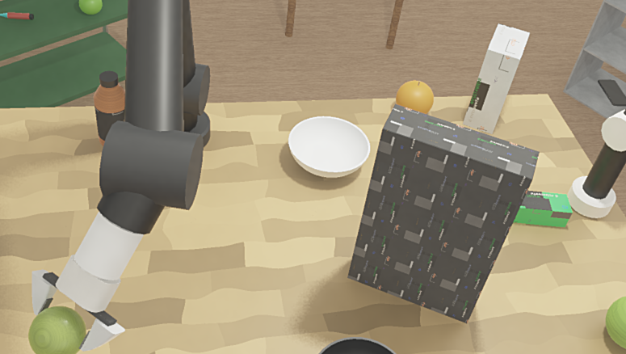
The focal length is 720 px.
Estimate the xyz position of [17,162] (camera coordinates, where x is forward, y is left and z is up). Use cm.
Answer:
(122.4, 49.9, 2.4)

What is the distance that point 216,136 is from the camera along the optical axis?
1324 millimetres

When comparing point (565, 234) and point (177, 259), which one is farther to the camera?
point (565, 234)

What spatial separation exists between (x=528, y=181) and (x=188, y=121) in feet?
2.04

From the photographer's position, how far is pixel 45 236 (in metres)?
1.12

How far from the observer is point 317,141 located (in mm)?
1334

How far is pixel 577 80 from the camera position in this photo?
265.8cm

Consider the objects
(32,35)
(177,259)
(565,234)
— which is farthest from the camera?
(32,35)

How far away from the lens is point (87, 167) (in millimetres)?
1234

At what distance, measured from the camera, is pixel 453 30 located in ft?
9.35

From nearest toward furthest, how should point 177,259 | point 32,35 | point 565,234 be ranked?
point 177,259
point 565,234
point 32,35

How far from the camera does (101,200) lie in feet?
2.62

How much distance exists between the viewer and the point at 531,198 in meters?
1.24

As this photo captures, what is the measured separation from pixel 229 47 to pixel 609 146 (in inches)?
65.52

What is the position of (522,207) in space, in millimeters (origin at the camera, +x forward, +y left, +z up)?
(1226, -355, -51)

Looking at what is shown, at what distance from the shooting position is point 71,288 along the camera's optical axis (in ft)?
2.66

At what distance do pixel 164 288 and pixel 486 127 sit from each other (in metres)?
0.70

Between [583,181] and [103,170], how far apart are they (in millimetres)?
884

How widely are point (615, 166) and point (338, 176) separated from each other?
1.525 feet

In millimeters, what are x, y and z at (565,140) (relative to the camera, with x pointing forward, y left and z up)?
(1430, -502, 73)

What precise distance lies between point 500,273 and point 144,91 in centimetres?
65.9

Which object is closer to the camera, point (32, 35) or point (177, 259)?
point (177, 259)
